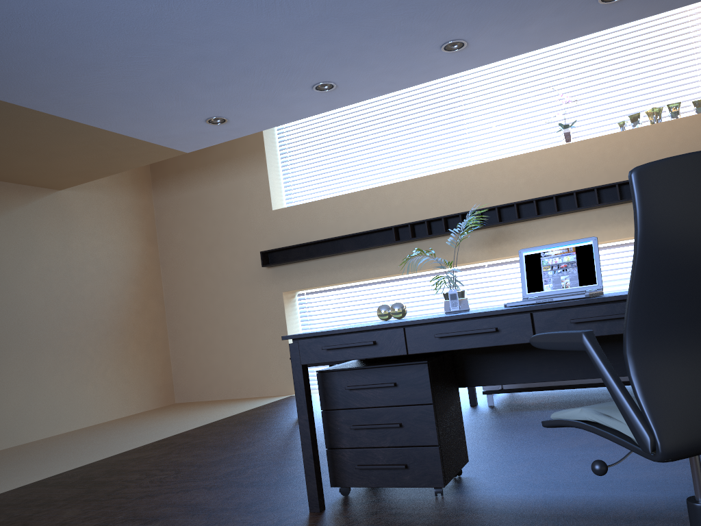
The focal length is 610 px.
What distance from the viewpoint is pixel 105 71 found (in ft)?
15.1

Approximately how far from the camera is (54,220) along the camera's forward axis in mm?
7638

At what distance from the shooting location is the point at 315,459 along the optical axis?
9.99ft

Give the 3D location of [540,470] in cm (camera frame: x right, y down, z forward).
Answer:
(101, 102, 324)

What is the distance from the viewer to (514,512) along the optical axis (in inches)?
105

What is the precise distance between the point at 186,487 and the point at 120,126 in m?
3.57

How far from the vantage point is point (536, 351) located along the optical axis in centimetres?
334

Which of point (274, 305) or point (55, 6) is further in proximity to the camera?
point (274, 305)

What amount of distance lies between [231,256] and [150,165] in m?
2.07

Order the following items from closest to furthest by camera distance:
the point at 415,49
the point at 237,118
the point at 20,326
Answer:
1. the point at 415,49
2. the point at 237,118
3. the point at 20,326

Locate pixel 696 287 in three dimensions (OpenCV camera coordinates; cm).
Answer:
(79, 2, 138)

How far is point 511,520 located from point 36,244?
22.1ft

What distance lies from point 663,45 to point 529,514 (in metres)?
5.99

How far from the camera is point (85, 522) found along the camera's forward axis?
3385mm

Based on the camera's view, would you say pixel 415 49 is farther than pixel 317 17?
Yes

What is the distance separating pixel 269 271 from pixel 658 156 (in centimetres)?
495

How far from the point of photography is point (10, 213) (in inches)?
280

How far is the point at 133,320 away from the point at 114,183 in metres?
1.98

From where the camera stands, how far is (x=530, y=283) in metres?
3.07

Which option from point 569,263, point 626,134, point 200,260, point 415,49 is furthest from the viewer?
point 200,260

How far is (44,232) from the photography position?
24.6 ft

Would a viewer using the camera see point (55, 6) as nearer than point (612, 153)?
Yes

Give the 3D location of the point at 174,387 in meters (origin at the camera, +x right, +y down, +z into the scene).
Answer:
(-2.64, 1.63, 9.11)
